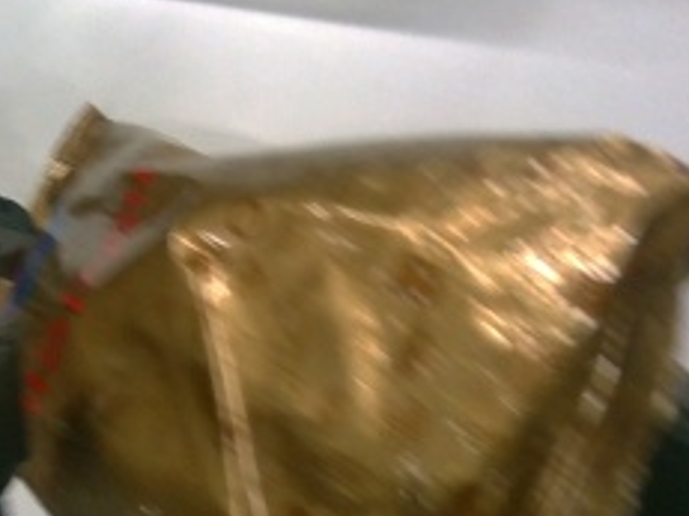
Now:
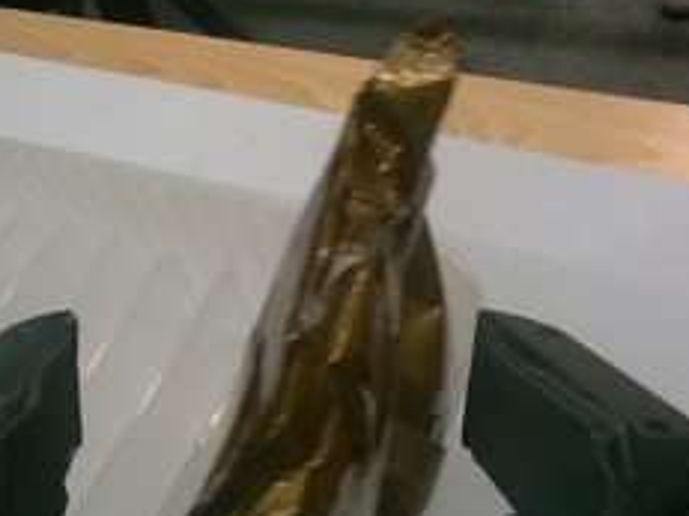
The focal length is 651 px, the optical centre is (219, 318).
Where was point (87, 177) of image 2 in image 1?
out of view
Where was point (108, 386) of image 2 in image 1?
out of view
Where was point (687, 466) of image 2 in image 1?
on the gripper
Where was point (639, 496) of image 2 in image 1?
on the gripper
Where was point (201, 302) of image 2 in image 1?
out of view
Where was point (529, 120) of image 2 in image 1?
out of view
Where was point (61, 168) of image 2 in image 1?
out of view
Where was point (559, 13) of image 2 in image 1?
out of view
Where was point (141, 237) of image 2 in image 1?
out of view
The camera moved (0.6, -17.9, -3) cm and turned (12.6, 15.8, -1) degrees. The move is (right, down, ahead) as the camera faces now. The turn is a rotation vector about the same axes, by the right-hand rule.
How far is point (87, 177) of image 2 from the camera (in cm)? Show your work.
In image 1: out of view, so can't triangulate
Depth ≈ 24.2 cm
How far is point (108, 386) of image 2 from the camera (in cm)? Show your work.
In image 1: out of view, so can't triangulate
Depth ≈ 27.2 cm
